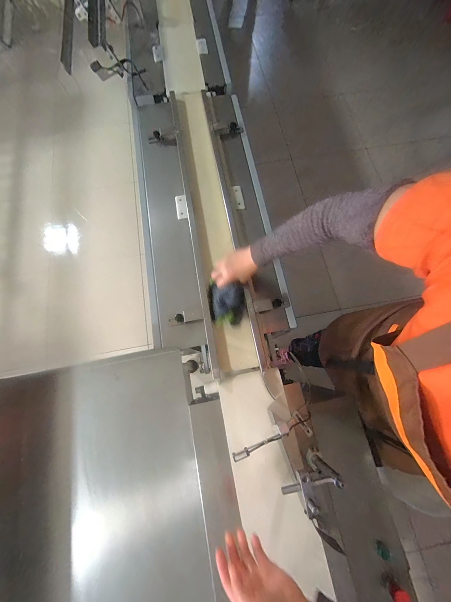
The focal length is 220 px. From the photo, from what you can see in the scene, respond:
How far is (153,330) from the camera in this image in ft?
1.985

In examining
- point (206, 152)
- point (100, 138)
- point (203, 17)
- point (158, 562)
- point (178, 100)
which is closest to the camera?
point (158, 562)

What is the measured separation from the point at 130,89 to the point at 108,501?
1.330 metres

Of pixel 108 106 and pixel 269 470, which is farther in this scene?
pixel 108 106

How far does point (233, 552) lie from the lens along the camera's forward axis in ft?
1.293

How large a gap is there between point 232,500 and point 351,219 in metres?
0.617

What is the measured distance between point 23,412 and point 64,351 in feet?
2.824

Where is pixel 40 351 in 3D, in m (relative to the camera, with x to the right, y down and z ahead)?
(-1.101, 0.300, 1.319)

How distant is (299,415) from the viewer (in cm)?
54.6

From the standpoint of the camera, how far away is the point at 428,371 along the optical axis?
24.2 centimetres

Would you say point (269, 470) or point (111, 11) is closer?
point (269, 470)

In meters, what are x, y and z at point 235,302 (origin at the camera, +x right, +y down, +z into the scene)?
(0.026, 0.003, 0.566)

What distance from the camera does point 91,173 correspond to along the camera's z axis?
2.018 meters

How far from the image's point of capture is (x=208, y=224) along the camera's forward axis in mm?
706

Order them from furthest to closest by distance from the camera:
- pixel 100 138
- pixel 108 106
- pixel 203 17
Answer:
pixel 100 138
pixel 108 106
pixel 203 17

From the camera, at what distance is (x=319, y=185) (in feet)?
4.003

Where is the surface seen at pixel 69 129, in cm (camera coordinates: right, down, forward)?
(-125.4, -137.2, 178.3)

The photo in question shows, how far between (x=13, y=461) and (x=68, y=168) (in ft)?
7.389

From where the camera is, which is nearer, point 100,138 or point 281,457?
point 281,457

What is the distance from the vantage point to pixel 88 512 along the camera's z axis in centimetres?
50.1

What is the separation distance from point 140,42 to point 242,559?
5.959 feet

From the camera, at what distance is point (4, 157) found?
164.6cm

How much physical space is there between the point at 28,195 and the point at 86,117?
77.7 centimetres
